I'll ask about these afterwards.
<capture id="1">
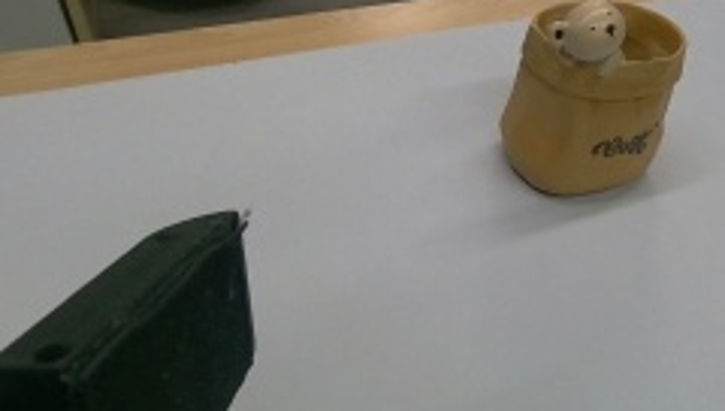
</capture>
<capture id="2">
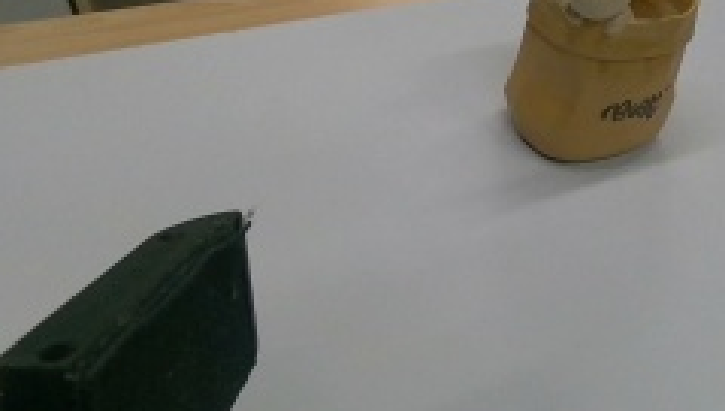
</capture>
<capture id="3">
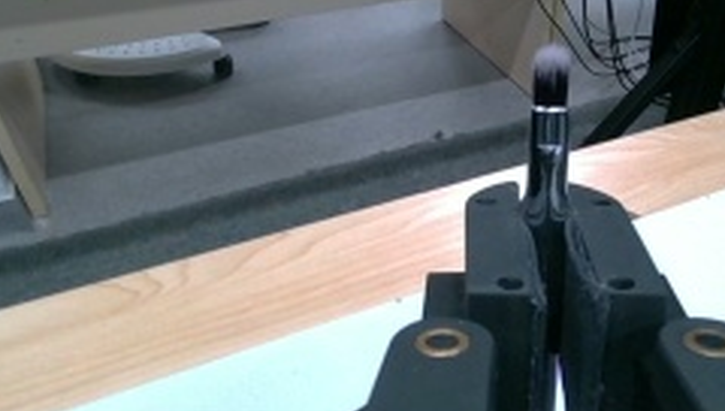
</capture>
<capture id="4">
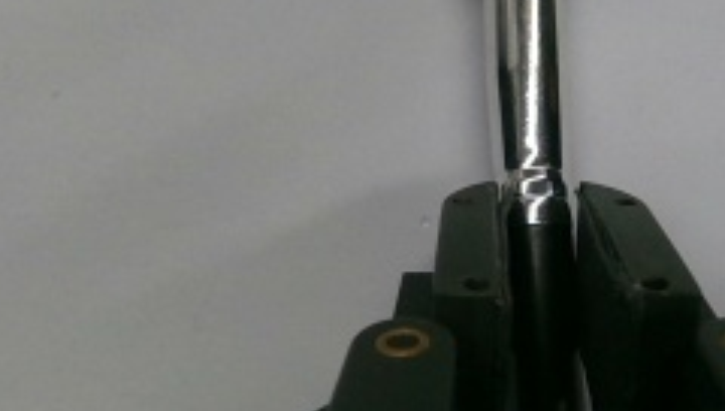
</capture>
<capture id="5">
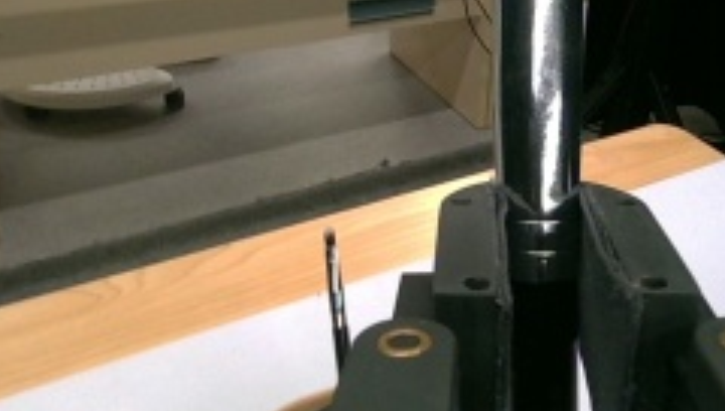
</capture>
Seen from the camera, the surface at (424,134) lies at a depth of 177 cm.
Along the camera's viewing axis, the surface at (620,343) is 7 cm out.
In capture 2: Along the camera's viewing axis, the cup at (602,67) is 28 cm out.
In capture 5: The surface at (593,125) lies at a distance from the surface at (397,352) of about 169 cm.
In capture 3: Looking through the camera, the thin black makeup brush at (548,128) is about 10 cm away.
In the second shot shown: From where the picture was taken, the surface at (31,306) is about 27 cm away.
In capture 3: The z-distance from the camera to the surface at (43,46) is 125 cm.
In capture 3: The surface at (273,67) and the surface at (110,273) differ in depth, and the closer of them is the surface at (110,273).
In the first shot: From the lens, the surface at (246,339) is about 10 cm away.
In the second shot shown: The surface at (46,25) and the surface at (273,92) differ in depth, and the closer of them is the surface at (273,92).
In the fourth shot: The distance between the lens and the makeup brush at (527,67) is 9 cm.
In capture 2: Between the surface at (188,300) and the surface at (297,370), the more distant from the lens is the surface at (297,370).
